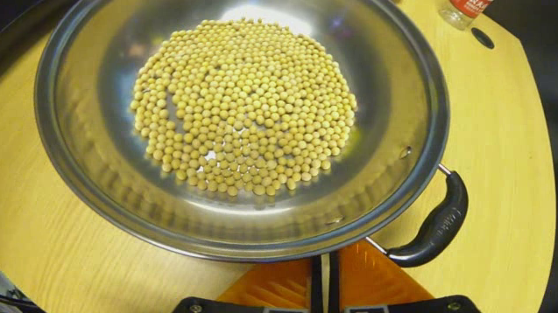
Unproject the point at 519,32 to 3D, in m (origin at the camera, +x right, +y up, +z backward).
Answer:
(0.541, 0.300, -0.401)

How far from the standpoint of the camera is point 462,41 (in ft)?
1.106

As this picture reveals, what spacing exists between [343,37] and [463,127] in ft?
0.566

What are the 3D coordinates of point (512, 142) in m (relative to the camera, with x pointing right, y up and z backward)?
(0.286, 0.008, -0.261)

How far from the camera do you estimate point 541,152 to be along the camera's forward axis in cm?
26.6

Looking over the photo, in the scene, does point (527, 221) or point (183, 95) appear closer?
point (183, 95)

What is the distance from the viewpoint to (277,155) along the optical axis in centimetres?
17.9

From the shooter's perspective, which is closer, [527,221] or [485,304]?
[485,304]

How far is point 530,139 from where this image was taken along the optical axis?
271mm

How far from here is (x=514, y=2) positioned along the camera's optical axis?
34.9cm

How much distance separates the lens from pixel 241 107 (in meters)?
0.185

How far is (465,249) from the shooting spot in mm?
193

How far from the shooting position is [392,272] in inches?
3.88

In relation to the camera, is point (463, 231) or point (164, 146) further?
point (463, 231)

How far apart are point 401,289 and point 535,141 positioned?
0.370m

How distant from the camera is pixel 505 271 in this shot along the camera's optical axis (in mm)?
186

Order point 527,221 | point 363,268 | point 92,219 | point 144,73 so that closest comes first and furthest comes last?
point 363,268, point 92,219, point 144,73, point 527,221

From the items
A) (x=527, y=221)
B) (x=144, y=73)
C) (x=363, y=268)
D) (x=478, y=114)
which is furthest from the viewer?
(x=478, y=114)

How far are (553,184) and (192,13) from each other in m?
0.484

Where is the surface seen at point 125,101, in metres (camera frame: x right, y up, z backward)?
(-0.107, 0.038, -0.170)

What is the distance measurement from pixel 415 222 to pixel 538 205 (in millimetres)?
202

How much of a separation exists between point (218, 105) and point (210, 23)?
9.1 cm

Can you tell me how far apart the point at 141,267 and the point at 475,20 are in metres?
0.647
